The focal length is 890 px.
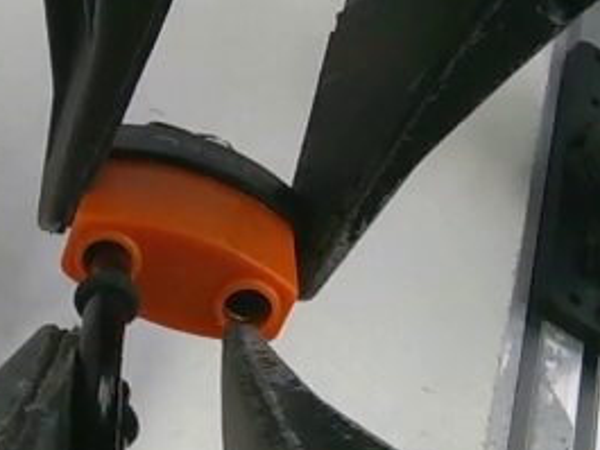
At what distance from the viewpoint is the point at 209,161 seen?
6.74 inches

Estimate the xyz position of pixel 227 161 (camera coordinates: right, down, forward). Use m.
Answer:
(-0.014, -0.012, 0.174)

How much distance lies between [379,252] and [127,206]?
22.3cm

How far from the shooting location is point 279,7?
0.42 meters

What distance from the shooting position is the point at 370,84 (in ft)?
0.58

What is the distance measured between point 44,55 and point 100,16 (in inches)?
8.18

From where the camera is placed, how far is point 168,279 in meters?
0.16

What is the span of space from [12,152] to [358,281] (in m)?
0.14

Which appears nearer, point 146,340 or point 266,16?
point 146,340

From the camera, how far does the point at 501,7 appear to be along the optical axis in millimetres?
153

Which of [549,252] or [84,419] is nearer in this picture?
[84,419]

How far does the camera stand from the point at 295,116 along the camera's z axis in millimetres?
385

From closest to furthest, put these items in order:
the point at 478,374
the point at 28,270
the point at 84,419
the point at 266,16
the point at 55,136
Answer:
the point at 84,419, the point at 55,136, the point at 28,270, the point at 478,374, the point at 266,16

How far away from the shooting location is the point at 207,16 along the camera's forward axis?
392 millimetres

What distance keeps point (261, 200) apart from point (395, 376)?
0.18m

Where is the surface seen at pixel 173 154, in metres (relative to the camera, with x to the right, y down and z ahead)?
(-0.024, -0.013, 0.169)

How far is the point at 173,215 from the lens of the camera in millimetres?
155

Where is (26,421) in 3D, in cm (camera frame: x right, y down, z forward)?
(-3.0, 2.2, 9.5)

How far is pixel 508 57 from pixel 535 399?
0.24 m

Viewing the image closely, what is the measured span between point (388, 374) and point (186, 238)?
19.8 centimetres

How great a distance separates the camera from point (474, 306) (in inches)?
14.91

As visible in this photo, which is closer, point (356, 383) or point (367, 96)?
point (367, 96)

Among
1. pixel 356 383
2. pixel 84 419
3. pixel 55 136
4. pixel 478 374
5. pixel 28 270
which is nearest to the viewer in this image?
pixel 84 419
